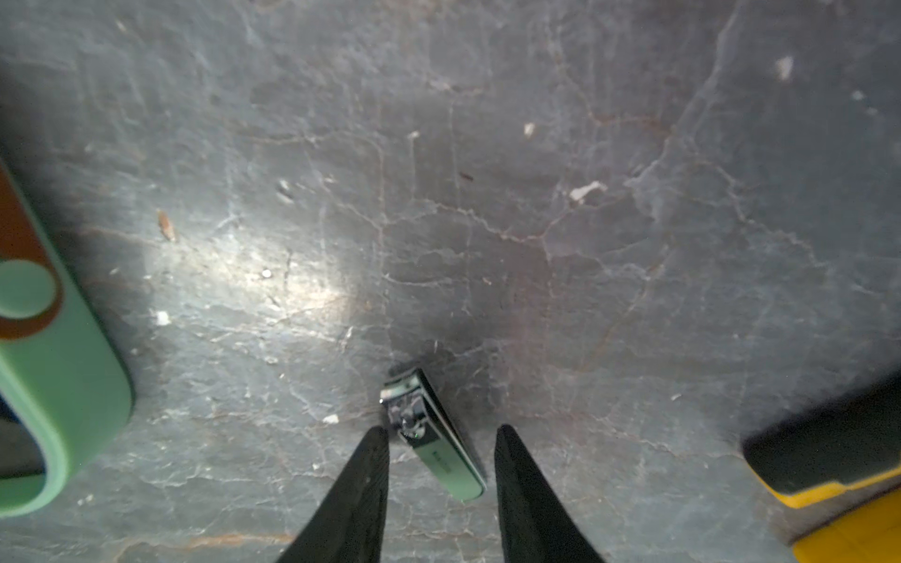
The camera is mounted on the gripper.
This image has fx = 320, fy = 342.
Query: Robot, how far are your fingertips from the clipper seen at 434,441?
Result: 5 millimeters from the fingertips.
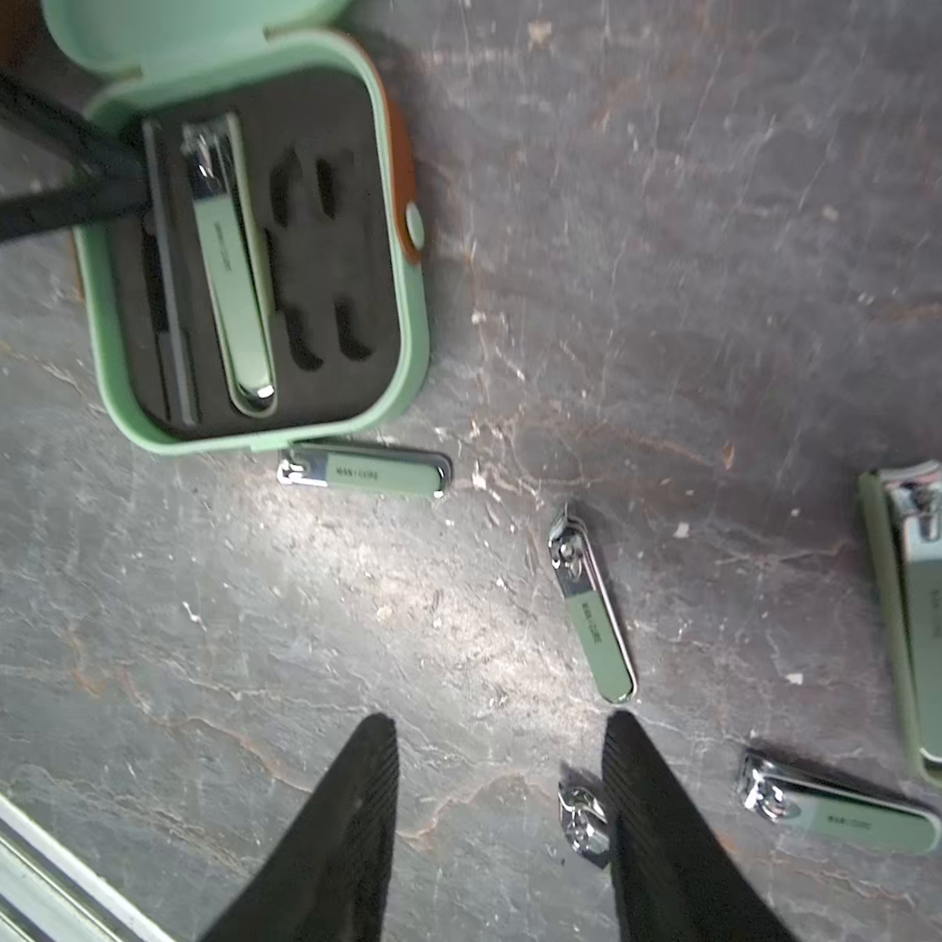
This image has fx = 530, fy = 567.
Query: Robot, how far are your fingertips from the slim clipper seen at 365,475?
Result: 106 millimeters from the fingertips.
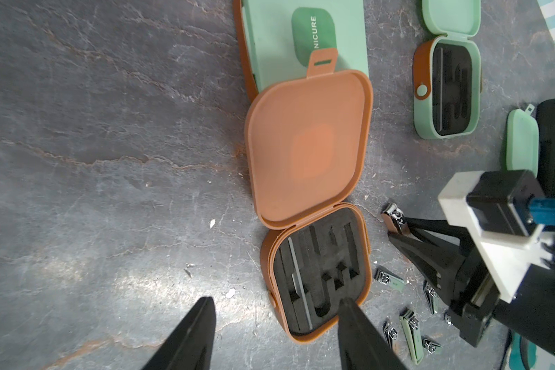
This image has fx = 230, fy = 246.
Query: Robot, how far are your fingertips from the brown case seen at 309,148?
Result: 112 millimeters from the fingertips.
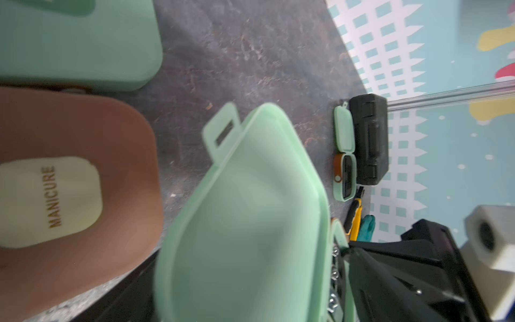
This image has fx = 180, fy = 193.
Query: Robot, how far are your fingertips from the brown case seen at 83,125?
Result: 120 millimeters from the fingertips.
